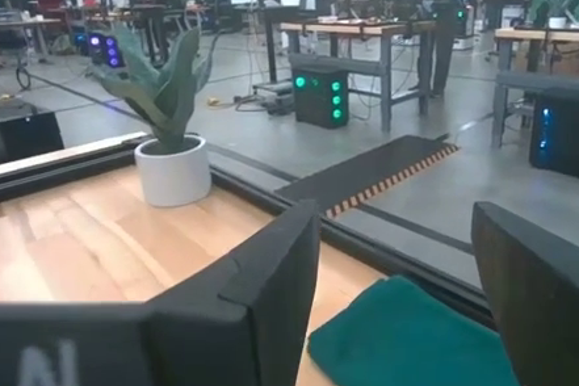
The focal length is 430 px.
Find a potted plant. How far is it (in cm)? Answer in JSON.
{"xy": [159, 91], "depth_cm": 54.4}
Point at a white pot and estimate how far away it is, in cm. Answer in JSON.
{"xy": [173, 173], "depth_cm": 57.6}
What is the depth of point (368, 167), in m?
3.007
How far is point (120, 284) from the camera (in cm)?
42.7
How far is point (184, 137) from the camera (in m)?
0.607
